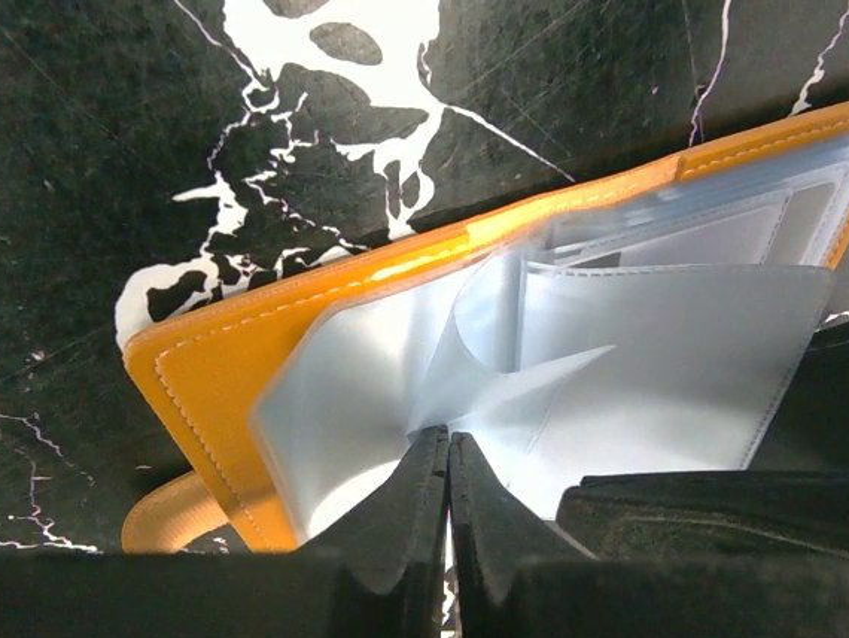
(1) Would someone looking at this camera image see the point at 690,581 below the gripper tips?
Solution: yes
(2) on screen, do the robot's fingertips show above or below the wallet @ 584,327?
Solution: below
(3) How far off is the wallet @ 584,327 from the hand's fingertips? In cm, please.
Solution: 4.4
